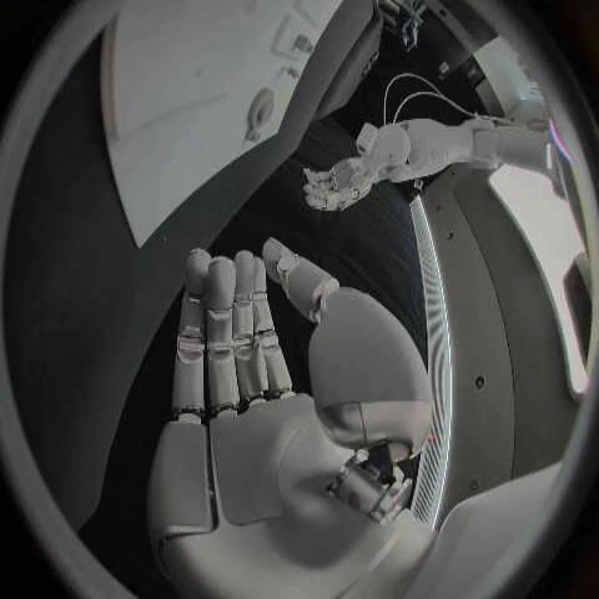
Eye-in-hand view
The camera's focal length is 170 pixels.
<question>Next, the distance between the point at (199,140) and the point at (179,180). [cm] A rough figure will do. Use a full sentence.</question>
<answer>The Euclidean distance from the point at (199,140) to the point at (179,180) measures 5 cm.</answer>
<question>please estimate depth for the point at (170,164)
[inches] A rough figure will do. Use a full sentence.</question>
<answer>The point at (170,164) lies at roughly 5 in from the camera.</answer>
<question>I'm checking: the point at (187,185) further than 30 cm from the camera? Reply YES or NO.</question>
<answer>NO</answer>
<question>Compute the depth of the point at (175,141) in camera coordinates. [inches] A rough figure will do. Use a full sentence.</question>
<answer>The point at (175,141) lies at roughly 5 in from the camera.</answer>
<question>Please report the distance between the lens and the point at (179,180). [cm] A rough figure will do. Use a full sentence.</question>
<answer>Along the camera's viewing axis, the point at (179,180) is 16 cm out.</answer>
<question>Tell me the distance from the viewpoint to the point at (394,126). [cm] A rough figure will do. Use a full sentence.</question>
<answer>The z-distance from the camera to the point at (394,126) is 28 cm.</answer>
